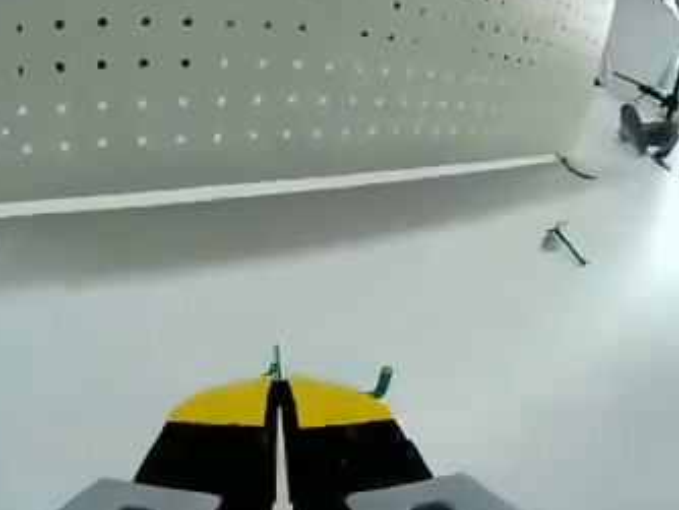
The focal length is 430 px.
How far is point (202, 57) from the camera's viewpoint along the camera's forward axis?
0.23m

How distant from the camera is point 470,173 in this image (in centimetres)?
44.0

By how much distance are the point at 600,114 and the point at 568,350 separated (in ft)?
3.42

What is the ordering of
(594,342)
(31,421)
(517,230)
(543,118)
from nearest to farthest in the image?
(31,421), (594,342), (517,230), (543,118)

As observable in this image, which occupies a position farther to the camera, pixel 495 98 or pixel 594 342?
pixel 495 98

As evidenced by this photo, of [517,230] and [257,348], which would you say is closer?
[257,348]

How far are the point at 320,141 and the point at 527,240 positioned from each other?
198 mm

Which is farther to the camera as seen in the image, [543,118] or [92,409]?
[543,118]

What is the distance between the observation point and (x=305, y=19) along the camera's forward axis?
0.25 metres

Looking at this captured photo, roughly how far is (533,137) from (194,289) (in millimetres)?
440

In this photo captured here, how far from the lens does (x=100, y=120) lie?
223 millimetres

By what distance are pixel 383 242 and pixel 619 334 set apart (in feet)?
0.65

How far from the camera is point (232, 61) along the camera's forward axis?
0.24 metres

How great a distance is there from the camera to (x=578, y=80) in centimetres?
47.3

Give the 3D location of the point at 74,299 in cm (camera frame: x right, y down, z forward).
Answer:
(-13.8, 2.9, 19.6)

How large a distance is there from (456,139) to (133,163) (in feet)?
0.98

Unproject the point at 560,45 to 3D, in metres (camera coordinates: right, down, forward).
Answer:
(0.268, -0.224, 0.410)

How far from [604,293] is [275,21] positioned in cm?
32.7

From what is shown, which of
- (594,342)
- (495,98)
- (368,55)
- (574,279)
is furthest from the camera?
(495,98)

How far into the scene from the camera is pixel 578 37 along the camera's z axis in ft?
1.38

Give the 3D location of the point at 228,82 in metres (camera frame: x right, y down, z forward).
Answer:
(-0.070, -0.110, 0.252)

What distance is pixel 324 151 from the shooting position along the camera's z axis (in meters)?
0.33

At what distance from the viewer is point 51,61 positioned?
18.4 cm
